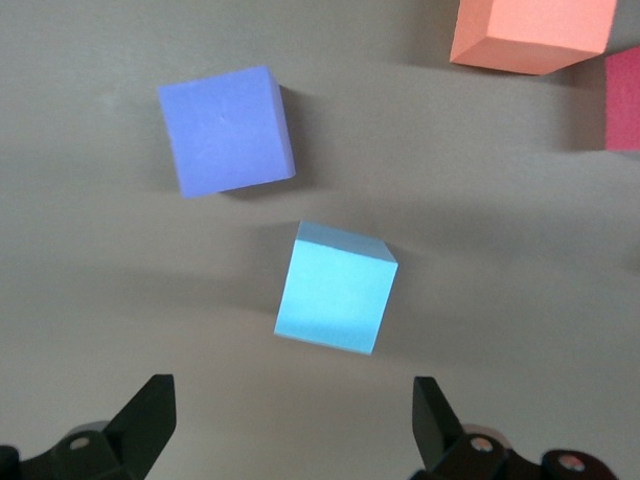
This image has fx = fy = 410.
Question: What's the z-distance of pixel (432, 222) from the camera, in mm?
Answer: 284mm

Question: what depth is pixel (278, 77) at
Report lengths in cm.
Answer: 26.4cm

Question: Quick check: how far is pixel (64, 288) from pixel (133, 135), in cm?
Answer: 12.5cm

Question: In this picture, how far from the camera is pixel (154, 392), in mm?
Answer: 133mm

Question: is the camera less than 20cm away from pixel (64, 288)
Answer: No

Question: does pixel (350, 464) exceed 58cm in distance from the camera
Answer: No

